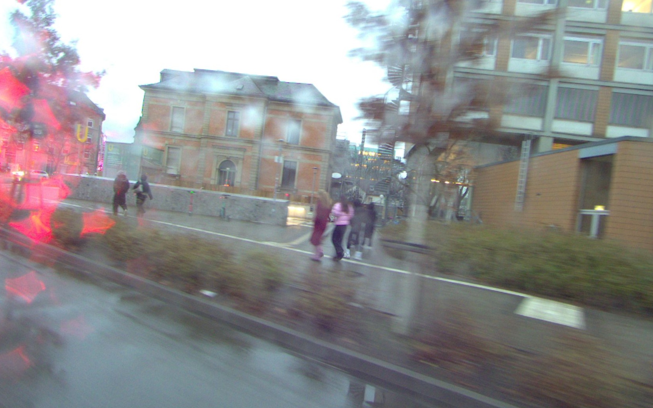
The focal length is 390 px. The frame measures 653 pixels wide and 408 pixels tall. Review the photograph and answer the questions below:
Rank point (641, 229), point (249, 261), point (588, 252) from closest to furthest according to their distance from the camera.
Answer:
point (249, 261), point (588, 252), point (641, 229)

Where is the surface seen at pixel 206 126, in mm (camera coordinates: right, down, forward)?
(-12073, -7497, 39475)

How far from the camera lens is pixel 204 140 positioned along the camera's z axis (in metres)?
39.5

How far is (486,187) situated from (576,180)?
29.6ft

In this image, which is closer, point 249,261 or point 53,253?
point 249,261

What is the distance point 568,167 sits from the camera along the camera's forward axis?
17.3m

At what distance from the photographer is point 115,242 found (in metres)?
7.32

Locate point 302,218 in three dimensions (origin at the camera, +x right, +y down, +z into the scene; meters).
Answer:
(-1.96, 1.13, 31.85)

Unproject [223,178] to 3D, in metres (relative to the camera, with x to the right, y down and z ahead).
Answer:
(-11.93, -2.91, 45.45)

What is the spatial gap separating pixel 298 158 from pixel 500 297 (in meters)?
32.9

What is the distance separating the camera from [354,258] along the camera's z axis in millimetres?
11051

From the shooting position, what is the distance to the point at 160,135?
40.6m

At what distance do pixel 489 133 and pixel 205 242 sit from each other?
5.37 metres

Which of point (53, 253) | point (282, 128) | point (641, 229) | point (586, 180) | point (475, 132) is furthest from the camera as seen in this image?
point (282, 128)

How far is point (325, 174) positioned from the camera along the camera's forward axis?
39.0 m

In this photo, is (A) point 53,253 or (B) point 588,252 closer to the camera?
(A) point 53,253

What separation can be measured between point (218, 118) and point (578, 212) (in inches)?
1288

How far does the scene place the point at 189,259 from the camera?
583 cm

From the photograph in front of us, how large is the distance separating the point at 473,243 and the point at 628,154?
8.74 metres

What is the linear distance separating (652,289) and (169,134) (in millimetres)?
40872

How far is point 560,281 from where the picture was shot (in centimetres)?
821

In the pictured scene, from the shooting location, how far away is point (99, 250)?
7.61 m

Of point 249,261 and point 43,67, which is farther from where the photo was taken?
point 43,67
